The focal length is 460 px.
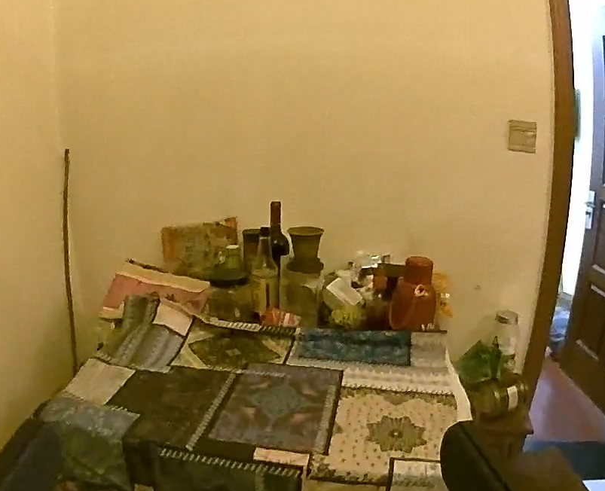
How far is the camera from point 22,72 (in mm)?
1126

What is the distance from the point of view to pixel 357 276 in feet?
4.14

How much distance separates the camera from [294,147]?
125.9 cm

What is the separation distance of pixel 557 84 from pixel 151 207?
1.24 meters

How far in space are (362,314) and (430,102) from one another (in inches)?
23.35

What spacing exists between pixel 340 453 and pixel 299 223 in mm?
767

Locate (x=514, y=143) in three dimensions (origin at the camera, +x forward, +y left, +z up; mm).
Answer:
(1165, -585, 290)

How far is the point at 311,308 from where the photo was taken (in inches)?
41.65

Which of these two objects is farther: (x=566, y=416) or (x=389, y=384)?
(x=566, y=416)

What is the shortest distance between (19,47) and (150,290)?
84.3 cm

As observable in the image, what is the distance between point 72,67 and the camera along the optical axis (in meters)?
1.27

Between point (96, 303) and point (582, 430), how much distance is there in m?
2.09

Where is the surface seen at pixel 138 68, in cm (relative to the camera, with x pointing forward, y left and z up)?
(125.5, 47.2, 54.0)

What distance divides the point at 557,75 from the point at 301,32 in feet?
2.33

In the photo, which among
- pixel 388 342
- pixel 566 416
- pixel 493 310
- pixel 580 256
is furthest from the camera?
pixel 580 256

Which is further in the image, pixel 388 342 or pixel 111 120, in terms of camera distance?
pixel 111 120

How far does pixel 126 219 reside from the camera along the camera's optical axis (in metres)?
1.38

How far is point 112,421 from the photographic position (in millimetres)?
693

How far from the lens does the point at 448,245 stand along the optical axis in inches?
49.75

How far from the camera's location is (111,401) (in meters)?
0.75

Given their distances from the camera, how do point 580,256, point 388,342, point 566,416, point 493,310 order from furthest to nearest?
point 580,256 > point 566,416 > point 493,310 > point 388,342

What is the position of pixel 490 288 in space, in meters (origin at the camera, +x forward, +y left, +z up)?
(1.272, -0.549, -0.112)

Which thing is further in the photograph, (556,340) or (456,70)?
(556,340)
